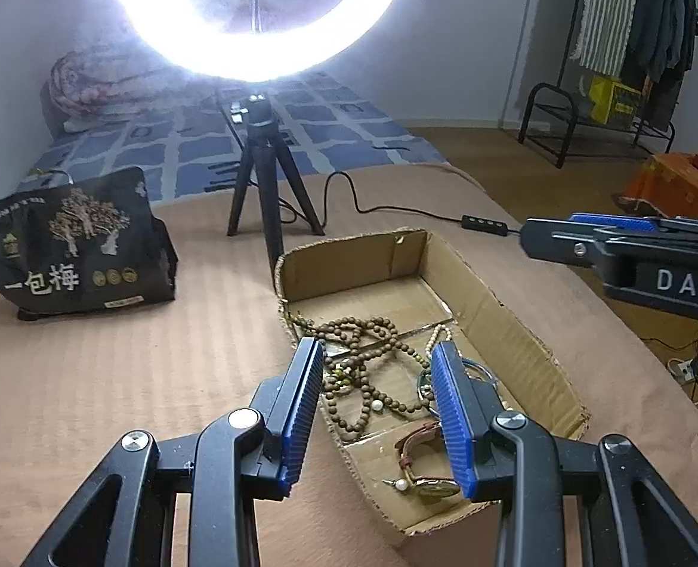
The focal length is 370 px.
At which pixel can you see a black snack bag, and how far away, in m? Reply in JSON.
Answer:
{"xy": [75, 244], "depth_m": 0.295}

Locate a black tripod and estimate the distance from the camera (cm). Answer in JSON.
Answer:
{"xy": [260, 167], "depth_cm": 34.1}

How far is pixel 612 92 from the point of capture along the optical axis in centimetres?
142.2

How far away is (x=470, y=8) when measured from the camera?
137.3cm

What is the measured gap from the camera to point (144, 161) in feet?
2.08

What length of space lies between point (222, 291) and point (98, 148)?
66.2 cm

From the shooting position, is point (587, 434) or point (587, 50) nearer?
point (587, 434)

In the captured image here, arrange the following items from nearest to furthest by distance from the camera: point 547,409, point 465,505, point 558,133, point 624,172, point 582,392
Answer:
point 465,505
point 547,409
point 582,392
point 624,172
point 558,133

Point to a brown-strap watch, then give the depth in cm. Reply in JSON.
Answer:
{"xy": [420, 447], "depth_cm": 25.5}

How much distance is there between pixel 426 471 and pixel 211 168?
0.60 metres

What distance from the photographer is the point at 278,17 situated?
254mm

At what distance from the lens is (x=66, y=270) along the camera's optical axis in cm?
30.2

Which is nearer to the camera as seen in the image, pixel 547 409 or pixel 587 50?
pixel 547 409

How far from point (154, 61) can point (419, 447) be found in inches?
42.69

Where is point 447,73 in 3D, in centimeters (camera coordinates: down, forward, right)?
(-107.7, 161.4, 49.6)

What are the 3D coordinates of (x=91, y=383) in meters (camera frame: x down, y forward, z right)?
(0.098, 0.276, -0.244)

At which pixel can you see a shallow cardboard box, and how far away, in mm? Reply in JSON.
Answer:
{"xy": [510, 334], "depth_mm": 292}

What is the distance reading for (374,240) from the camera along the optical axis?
0.36 meters

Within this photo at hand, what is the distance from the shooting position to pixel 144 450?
0.225ft

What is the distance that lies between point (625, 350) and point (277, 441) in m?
0.43

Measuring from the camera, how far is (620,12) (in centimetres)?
111.7
